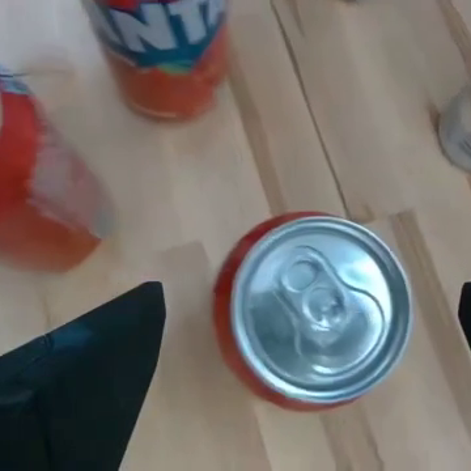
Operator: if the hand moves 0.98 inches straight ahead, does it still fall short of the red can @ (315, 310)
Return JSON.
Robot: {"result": false}
